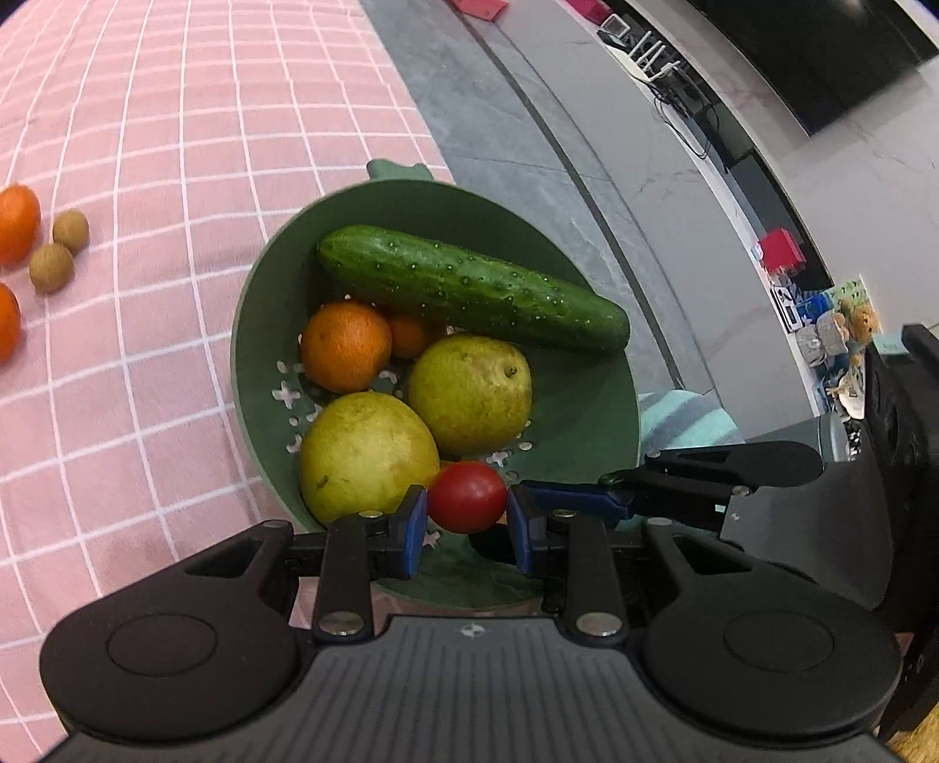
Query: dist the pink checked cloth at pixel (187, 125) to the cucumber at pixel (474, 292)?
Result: Around 0.250 metres
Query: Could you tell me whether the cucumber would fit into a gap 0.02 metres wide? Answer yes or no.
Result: No
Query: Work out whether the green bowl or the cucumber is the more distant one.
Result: The green bowl
